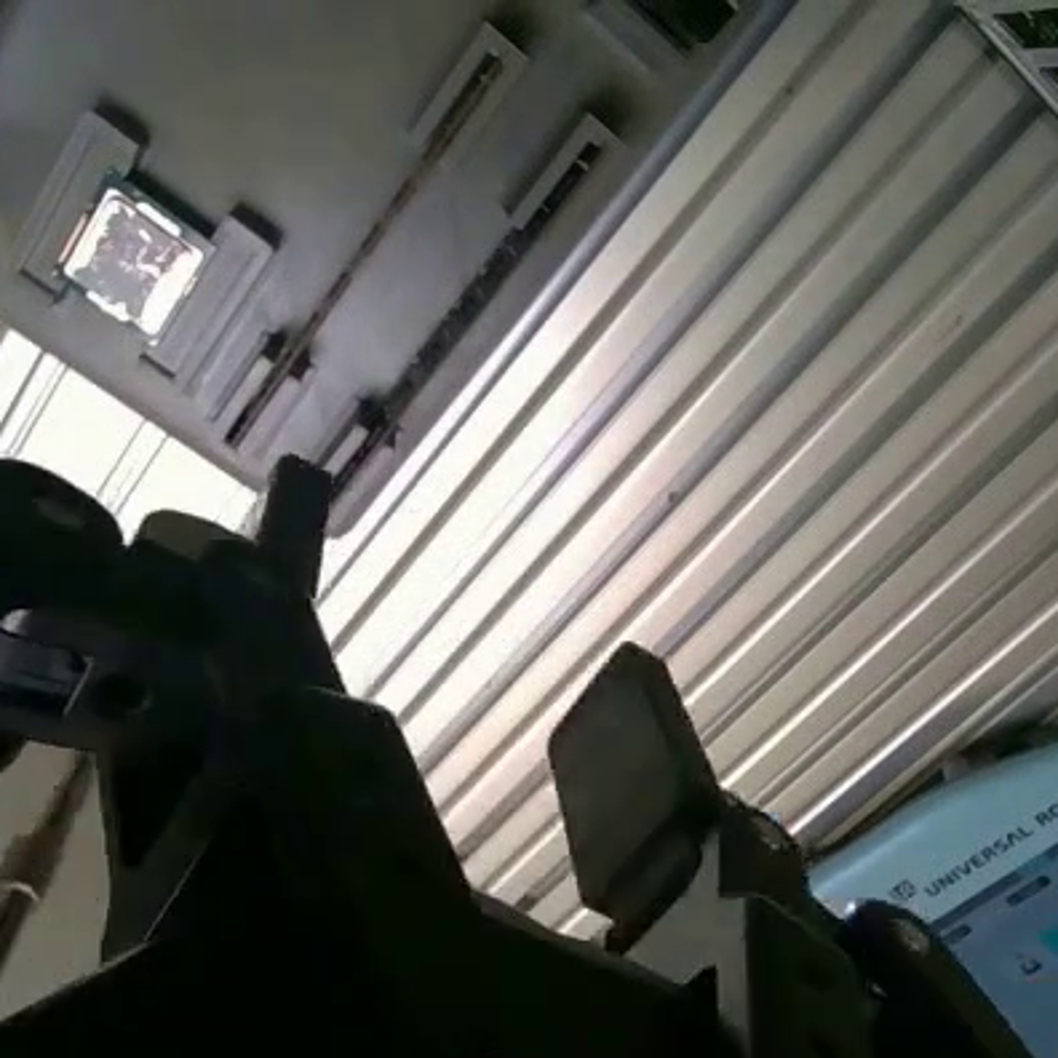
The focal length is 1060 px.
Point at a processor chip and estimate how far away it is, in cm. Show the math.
Position in the image: (134, 260)
Edge pixels: (83, 226), (185, 294)
Size in pixels = sqrt((185 - 83)^2 + (294 - 226)^2) = 123 px
True size: about 3.5 cm
Distance from the camera = focal length * true size / size in pixels = 1060 * 3.5 / 123 = 30.2 cm
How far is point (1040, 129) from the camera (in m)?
0.310
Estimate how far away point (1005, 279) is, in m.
0.330
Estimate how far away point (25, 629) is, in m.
0.099
